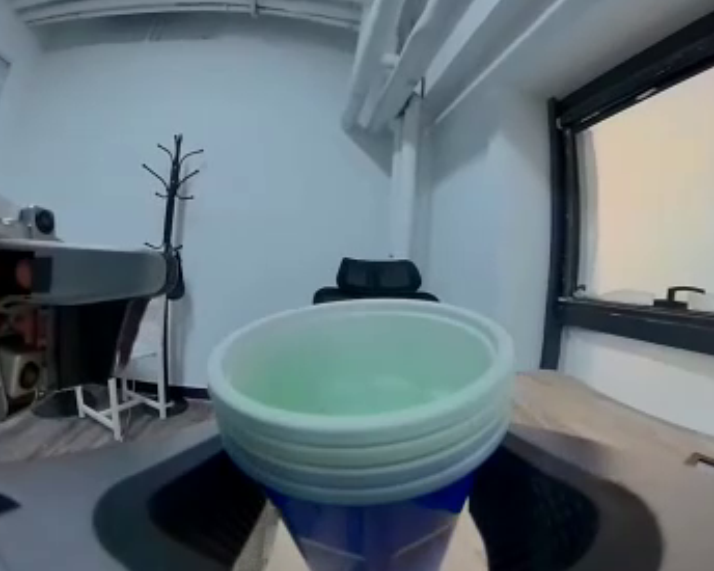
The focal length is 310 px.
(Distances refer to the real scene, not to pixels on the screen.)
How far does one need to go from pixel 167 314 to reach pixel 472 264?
183.7cm

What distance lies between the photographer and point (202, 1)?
1558 mm

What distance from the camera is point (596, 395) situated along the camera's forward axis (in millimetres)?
609

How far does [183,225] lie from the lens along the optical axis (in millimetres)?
1904

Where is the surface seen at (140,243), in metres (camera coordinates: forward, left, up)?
(1.855, 1.461, 0.262)

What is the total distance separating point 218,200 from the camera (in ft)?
6.357

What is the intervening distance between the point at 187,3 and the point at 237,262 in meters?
1.938

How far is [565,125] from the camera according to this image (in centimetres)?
104.8

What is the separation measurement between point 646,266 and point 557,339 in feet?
1.488

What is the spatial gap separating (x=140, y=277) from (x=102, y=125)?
262.4 cm

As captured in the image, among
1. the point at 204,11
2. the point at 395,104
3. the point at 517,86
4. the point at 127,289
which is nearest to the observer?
the point at 127,289

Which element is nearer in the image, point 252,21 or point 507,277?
point 507,277

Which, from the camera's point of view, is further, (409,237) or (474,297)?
(409,237)

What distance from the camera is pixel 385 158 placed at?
2.101 metres

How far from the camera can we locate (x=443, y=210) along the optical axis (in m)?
1.663

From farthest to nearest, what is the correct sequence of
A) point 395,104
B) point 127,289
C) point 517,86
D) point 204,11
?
1. point 204,11
2. point 395,104
3. point 517,86
4. point 127,289

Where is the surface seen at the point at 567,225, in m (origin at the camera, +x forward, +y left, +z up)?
(1.084, -0.840, 0.232)

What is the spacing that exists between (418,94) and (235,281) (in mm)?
1620

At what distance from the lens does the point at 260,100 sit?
1.948 metres

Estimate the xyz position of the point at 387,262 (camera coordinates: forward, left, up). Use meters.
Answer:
(1.273, -0.124, 0.094)

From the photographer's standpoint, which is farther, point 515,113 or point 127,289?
point 515,113

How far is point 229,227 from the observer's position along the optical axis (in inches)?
77.09

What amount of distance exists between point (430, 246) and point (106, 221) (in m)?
2.174
